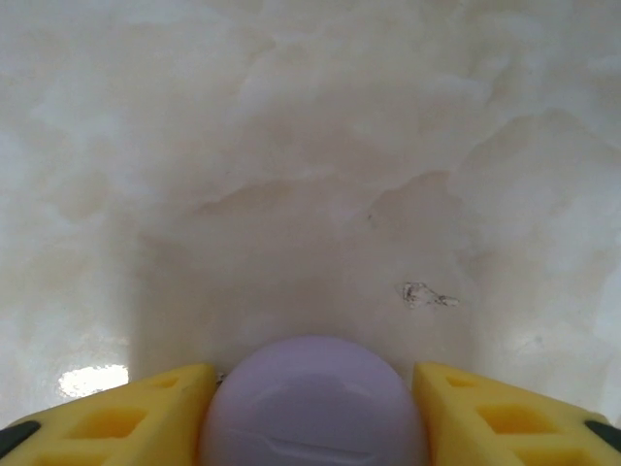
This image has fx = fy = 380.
**Question:** Checking: how far is the lilac case at 312,413 from my camera right now? Answer in inches. Round it.
**Answer:** 3 inches

**Question:** How far does the spot at 169,446 lie from the point of view of this shot? Answer in inches. Round it.
**Answer:** 3 inches

**Question:** Depth of the spot at 207,88 from the viewer? Answer in inches. Round it.
**Answer:** 3 inches

**Question:** the depth at the spot at 318,293? Answer in inches. Round it.
**Answer:** 4 inches

**Question:** Estimate, in the real 3D scene, the distance from the lilac case at 312,413 to the spot at 101,377. Answer in inches. Round it.
**Answer:** 2 inches

**Question:** How far does the camera sit from the spot at 354,216? Answer in inches. Round it.
**Answer:** 4 inches

**Question:** Looking at this photo, what's the depth of the spot at 101,59? Answer in inches. Round it.
**Answer:** 3 inches

**Question:** Camera-to-spot at 185,281 range? Answer in inches. Round it.
**Answer:** 3 inches

